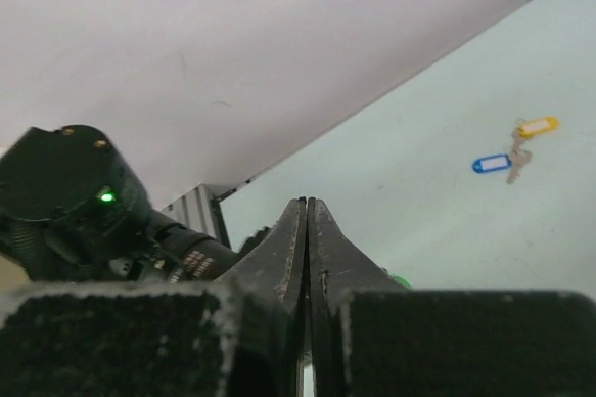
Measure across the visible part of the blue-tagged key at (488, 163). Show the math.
Physical size ≈ 4.6 cm
Opposite edges: (472, 166), (510, 160)
Size in pixels = √((510 − 472)² + (166 − 160)²) = 38 px
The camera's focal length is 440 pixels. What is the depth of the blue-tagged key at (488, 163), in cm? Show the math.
Distance = focal length × physical size / size in pixels = 440 × 4.6 / 38 = 53.3 cm
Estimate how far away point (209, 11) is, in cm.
65.2
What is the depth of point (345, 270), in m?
0.085
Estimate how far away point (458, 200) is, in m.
0.546
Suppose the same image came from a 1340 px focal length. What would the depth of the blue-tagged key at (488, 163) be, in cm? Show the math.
Distance = focal length × physical size / size in pixels = 1340 × 4.6 / 38 = 162.2 cm
